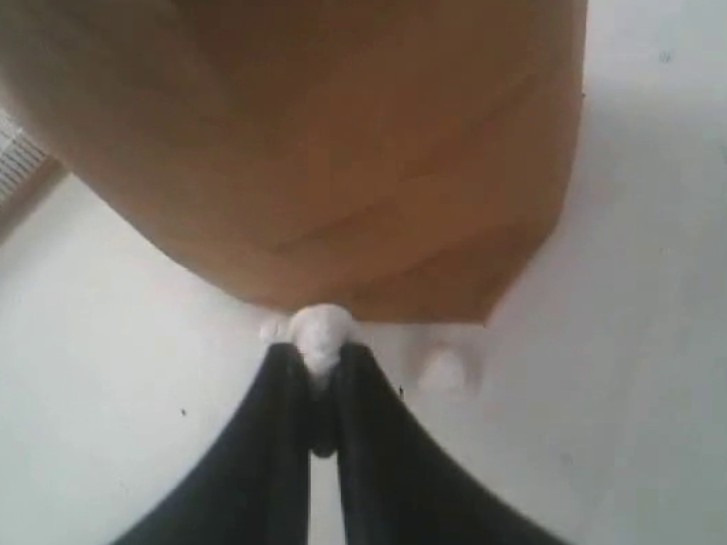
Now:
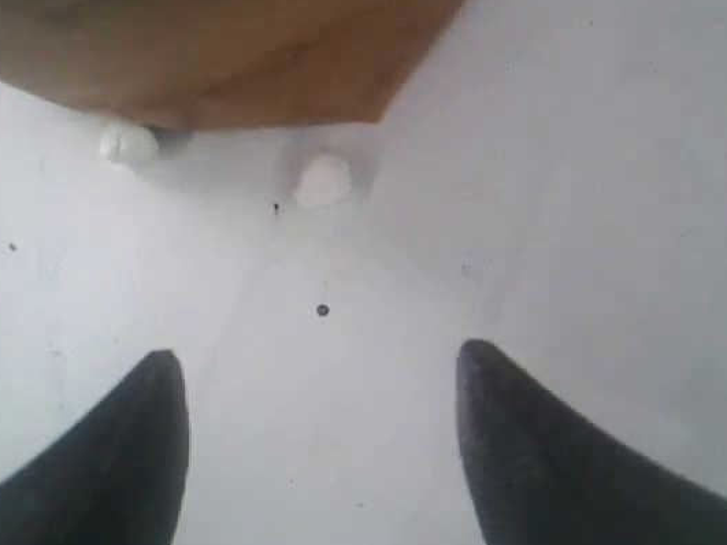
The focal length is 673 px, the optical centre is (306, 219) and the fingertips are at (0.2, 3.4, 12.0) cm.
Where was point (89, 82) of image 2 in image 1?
[271, 285]
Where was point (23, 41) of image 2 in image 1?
[247, 259]
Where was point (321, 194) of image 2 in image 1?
[441, 383]
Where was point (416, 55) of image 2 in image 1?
[516, 270]
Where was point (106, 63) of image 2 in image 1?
[294, 274]
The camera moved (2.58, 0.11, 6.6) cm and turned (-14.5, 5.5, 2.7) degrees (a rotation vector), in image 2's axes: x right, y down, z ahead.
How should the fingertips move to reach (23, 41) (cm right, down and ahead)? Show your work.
Same point in image 1: (247, 259)
Lens distortion: small
Corrected for the turn = (247, 259) rotated by (14.5, -5.5, -2.7) degrees = (177, 91)
Disparity in x = 177 - 23 = 154 px
Pixels from centre = 177 - 306 = -129 px
Depth = (focal length × move right - pixels from centre × move ahead) / disparity = (673 × 2.58 - (-129) × 6.6) / 154 = (1736.34 - (-851.4)) / 154 = 2587.74 / 154 = 16.8 cm
Right of the camera = (x - centre x) × depth / focal length = (23 - 306) × 16.8 / 673 = -7.1 cm
Down from the camera = (y - centre y) × depth / focal length = (41 - 219) × 16.8 / 673 = -4.4 cm
Offset = (right, down, depth) - fingertips = (-7.1, -4.4, 16.8) - (0.2, 3.4, 12.0) = (-7.3, -7.8, 4.8) cm
Would the fingertips close on that exact spot? no
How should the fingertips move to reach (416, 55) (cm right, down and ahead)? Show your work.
Same point in image 1: (516, 270)
Lens distortion: small
Corrected for the turn = (516, 270) rotated by (14.5, -5.5, -2.7) degrees = (447, 91)
Disparity in y = 91 - 55 = 36 px
Pixels from centre = 91 - 219 = -128 px
Depth = (focal length × move down - pixels from centre × move ahead) / disparity = (673 × 0.11 - (-128) × 6.6) / 36 = (74.03 - (-844.8)) / 36 = 918.83 / 36 = 25.5 cm
Right of the camera = (x - centre x) × depth / focal length = (416 - 306) × 25.5 / 673 = 4.2 cm
Down from the camera = (y - centre y) × depth / focal length = (55 - 219) × 25.5 / 673 = -6.2 cm
Offset = (right, down, depth) - fingertips = (4.2, -6.2, 25.5) - (0.2, 3.4, 12.0) = (4.0, -9.6, 13.5) cm
Would the fingertips close on that exact spot? no
